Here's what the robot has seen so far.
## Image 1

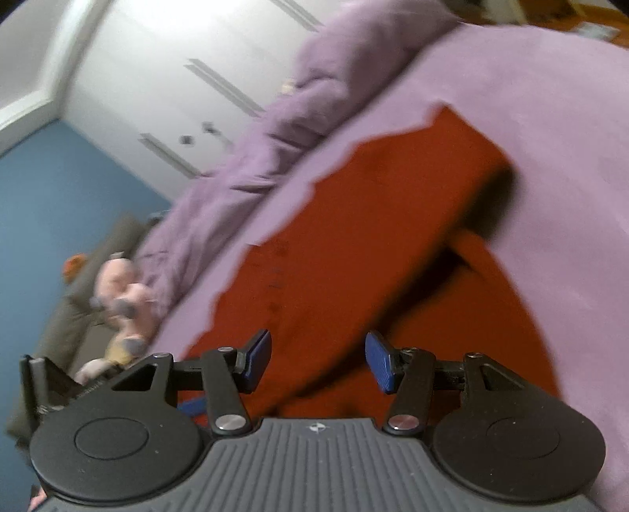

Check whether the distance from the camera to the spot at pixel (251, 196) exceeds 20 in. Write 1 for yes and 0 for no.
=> 1
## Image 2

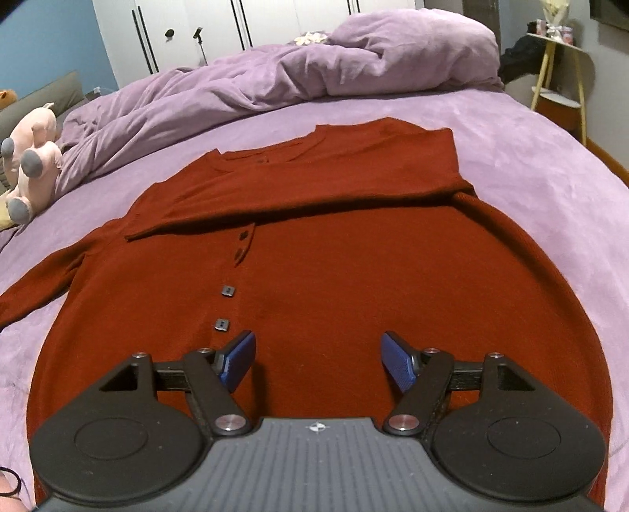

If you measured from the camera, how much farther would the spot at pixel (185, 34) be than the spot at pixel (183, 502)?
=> The spot at pixel (185, 34) is farther by 57.4 in.
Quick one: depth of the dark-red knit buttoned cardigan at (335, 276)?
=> About 8.1 in from the camera.
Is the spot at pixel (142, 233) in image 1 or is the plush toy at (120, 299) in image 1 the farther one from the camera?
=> The spot at pixel (142, 233) in image 1 is more distant.
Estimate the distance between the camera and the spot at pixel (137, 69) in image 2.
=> The camera is 64.8 in from the spot at pixel (137, 69) in image 2.
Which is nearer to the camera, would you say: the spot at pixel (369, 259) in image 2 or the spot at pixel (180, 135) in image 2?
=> I'd say the spot at pixel (369, 259) in image 2.
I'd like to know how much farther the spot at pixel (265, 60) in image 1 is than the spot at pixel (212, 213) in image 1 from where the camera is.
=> By about 36.8 in.
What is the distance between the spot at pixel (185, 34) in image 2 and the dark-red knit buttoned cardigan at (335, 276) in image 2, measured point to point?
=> 93.5 in or so.
